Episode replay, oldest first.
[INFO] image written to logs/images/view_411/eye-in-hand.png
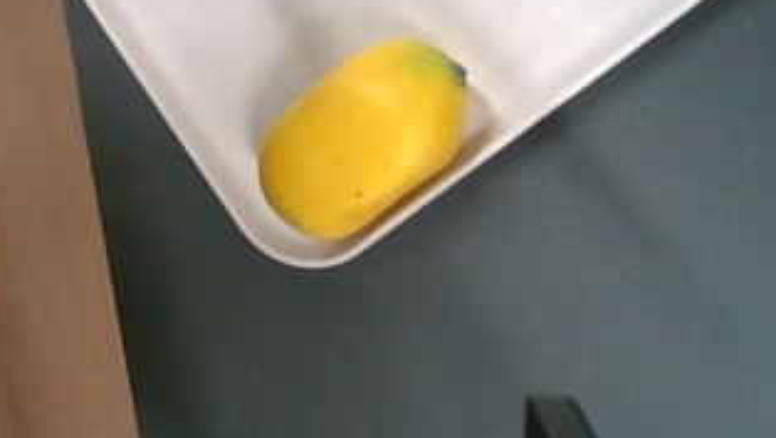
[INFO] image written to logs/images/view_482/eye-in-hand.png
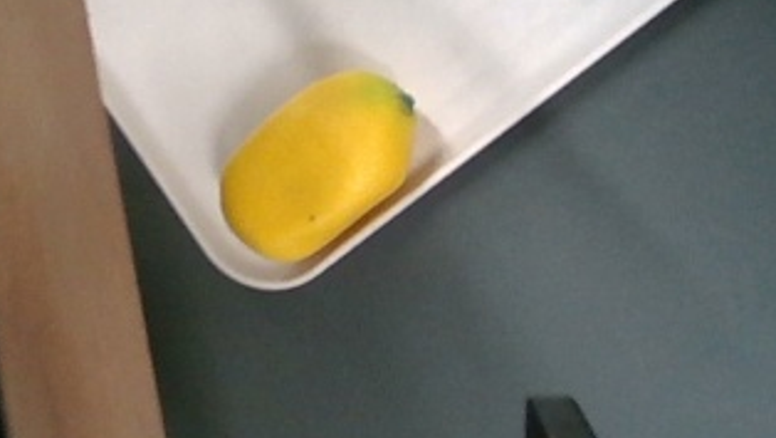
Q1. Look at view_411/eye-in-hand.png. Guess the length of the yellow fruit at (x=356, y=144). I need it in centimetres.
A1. 8.1

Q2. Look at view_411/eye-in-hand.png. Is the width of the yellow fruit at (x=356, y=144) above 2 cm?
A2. yes

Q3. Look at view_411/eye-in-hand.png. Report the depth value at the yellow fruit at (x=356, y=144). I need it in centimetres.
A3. 31.3

